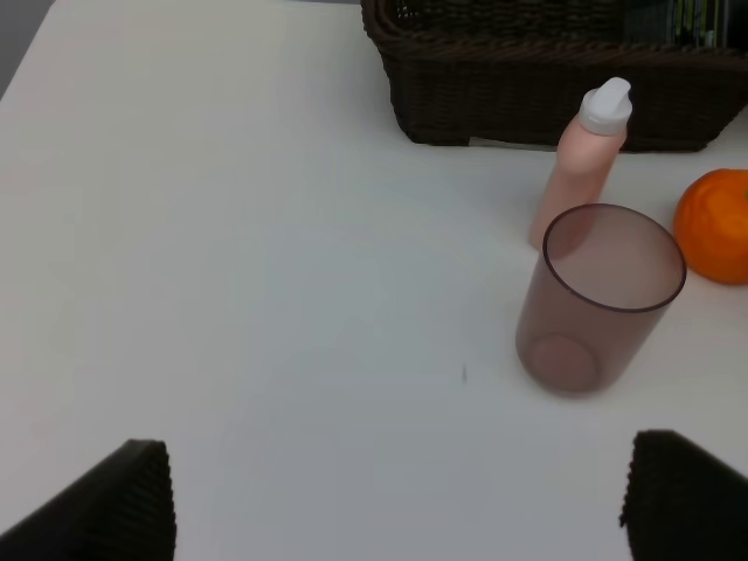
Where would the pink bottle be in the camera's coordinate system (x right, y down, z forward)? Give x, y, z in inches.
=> (4.7, -3.2, 15.9)
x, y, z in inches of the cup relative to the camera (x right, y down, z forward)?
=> (4.8, -0.2, 14.9)
